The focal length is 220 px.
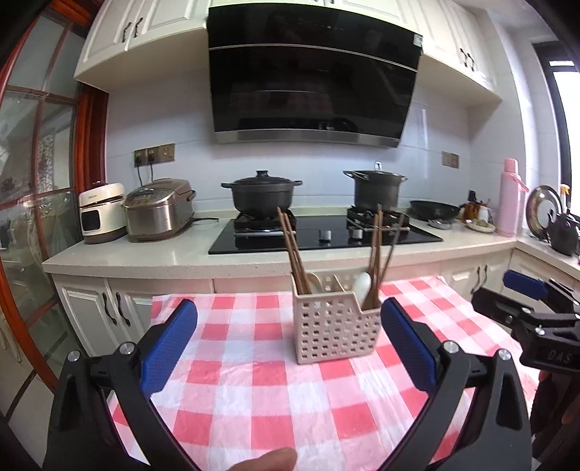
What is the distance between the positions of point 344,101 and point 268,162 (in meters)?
0.465

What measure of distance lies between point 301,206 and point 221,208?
1.318 ft

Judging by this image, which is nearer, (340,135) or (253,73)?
(253,73)

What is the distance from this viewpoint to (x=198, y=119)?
93.7 centimetres

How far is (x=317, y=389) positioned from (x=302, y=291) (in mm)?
163

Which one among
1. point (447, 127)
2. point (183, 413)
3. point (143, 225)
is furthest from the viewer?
point (447, 127)

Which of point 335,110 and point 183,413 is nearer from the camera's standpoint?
point 183,413

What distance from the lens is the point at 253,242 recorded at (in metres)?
0.680

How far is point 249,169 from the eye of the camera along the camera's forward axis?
1.046 metres

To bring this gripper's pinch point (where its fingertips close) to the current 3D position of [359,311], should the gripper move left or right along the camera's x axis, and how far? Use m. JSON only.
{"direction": "right", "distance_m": 0.105}

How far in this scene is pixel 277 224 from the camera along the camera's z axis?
0.769 m

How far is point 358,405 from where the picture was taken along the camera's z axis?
0.249 meters

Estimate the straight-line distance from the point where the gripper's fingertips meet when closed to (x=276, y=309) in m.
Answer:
0.406

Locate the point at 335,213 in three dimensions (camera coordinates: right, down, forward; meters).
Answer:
(0.230, -0.127, 1.103)

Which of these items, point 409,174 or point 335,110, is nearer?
point 335,110

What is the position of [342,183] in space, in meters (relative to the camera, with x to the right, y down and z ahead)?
(0.275, -0.283, 1.116)

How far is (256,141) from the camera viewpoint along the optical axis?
3.308 feet

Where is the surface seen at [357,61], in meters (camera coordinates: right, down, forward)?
(0.281, -0.729, 0.674)

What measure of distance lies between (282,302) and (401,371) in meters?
0.328

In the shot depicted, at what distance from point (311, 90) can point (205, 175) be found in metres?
0.639

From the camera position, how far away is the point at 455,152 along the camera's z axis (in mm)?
1115

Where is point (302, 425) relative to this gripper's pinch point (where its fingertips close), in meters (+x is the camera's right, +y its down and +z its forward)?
(0.019, 0.218, 0.093)

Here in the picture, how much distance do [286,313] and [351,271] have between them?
20.0 cm

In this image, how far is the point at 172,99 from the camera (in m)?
0.881

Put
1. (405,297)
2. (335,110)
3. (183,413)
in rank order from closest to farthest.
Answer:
(183,413) < (405,297) < (335,110)

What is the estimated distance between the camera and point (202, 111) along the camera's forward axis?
36.52 inches

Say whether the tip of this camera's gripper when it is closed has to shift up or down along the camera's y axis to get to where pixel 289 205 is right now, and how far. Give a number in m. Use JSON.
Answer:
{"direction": "up", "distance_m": 0.153}
